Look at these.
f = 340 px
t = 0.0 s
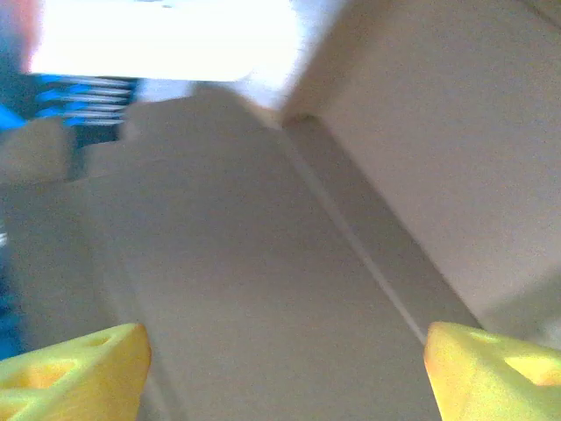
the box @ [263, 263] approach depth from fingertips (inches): 5.0
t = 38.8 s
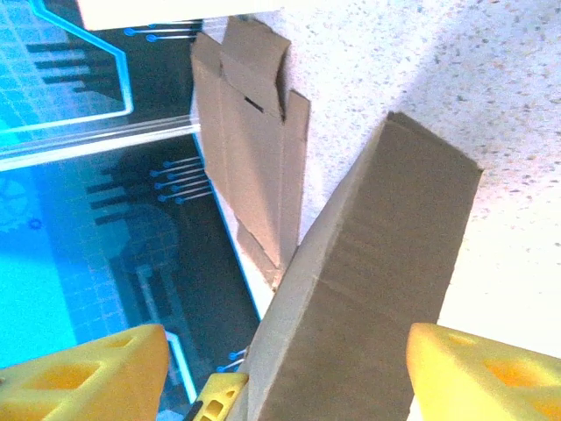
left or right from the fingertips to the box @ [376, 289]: right
